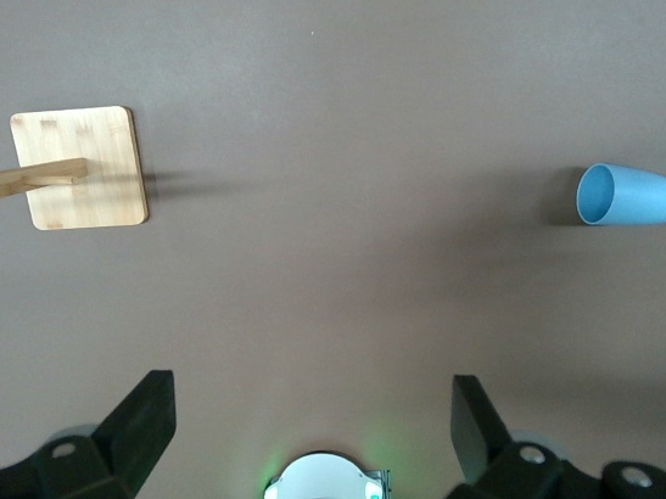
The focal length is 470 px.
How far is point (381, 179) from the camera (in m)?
0.64
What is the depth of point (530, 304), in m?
0.68
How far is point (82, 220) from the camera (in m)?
0.66
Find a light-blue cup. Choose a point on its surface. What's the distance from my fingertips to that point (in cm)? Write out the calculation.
Where the fingertips would meet: pixel (313, 401), depth: about 16.4 cm
Light-blue cup: pixel (616, 196), depth: about 56.6 cm
Forward = object depth - fingertip depth = 56.6 - 16.4 = 40.2 cm
Right of the fingertips: about 34.0 cm
Down from the fingertips: about -9.4 cm
Total distance = sqrt(forward^2 + right^2 + down^2) = sqrt(40.2^2 + 34.0^2 + (-9.4)^2) = 53.5 cm
